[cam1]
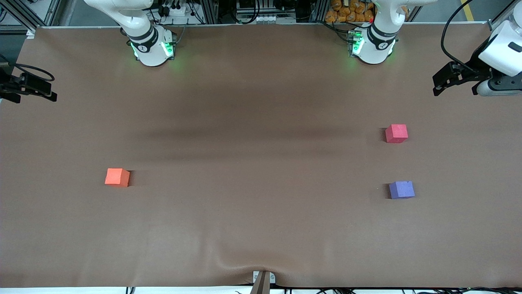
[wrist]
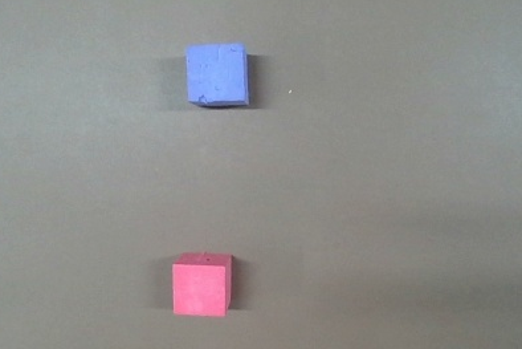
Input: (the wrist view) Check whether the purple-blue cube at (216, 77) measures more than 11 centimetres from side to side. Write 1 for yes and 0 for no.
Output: 0
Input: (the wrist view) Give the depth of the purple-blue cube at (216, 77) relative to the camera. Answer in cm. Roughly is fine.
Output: approx. 55 centimetres
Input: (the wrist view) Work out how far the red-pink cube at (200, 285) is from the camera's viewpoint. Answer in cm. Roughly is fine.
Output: approx. 58 centimetres
